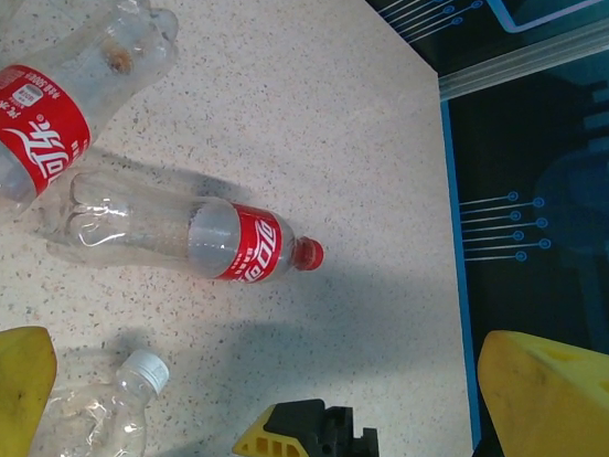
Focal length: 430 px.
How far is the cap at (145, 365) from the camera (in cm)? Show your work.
Physical size ≈ 2.9 cm
Edge pixels: (131, 353), (166, 383)
Size in the image = √((166 - 131)² + (383 - 353)²) = 46 px
Distance from the camera = focal length × physical size / size in the image = 430 × 2.9 / 46 = 27.1 cm
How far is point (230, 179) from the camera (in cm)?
39.8
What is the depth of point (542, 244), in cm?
73.5
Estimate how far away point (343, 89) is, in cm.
58.0
